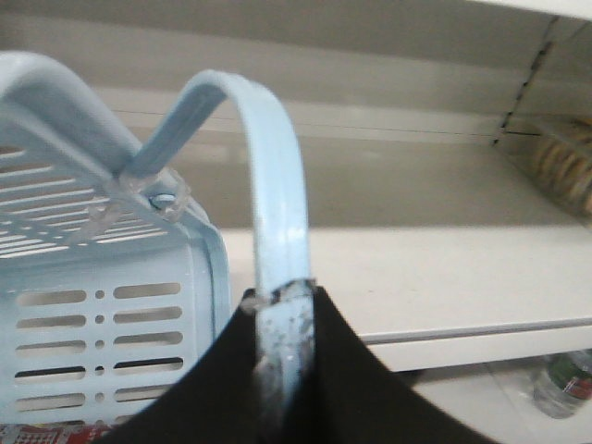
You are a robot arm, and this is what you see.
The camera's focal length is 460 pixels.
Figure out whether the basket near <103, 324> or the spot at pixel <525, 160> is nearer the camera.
The basket near <103, 324> sits closer.
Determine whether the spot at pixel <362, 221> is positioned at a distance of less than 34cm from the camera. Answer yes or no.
No.
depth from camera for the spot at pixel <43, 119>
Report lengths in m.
Its depth is about 0.107m.
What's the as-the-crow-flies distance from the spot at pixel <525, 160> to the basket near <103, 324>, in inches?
It's about 25.6in.
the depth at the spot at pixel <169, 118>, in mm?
Somewhere near 127mm.
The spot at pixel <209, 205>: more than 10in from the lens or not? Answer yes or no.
Yes.
